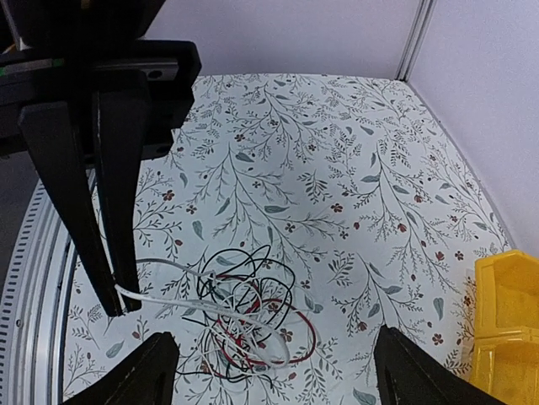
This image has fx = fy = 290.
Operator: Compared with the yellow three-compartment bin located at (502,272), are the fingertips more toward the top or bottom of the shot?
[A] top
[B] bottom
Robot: [B] bottom
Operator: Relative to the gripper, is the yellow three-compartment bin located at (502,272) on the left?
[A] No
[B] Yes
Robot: [A] No
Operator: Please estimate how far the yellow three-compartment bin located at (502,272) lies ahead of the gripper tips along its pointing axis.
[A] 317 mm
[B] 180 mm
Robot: [B] 180 mm
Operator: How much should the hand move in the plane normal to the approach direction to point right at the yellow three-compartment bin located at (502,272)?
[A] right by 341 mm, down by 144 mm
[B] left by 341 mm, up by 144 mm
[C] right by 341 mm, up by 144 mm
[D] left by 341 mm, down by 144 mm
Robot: [A] right by 341 mm, down by 144 mm
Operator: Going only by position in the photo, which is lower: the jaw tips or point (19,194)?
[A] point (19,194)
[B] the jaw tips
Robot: [B] the jaw tips
